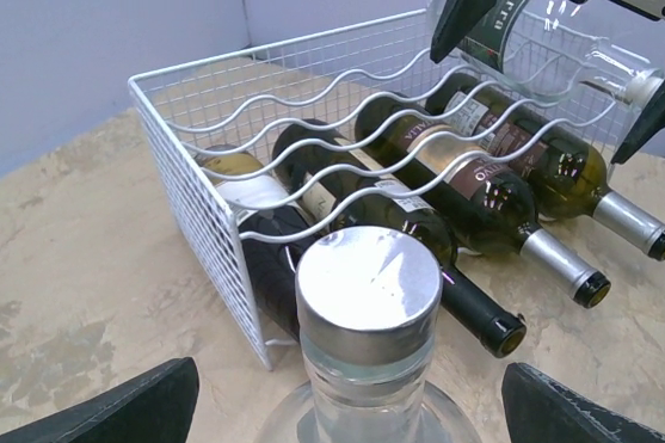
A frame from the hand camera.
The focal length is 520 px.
- Please check if the silver cap at (369, 274)'s width goes beyond 73 millimeters. Format: JSON
- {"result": false}
- Of the silver cap at (369, 274) and the amber wine bottle at (562, 166), which sits deeper in the scene? Format: JSON
- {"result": "amber wine bottle"}
- Distance from the amber wine bottle at (562, 166) to the silver cap at (369, 274)? Report lengths in mm. Format: JSON
- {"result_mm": 398}
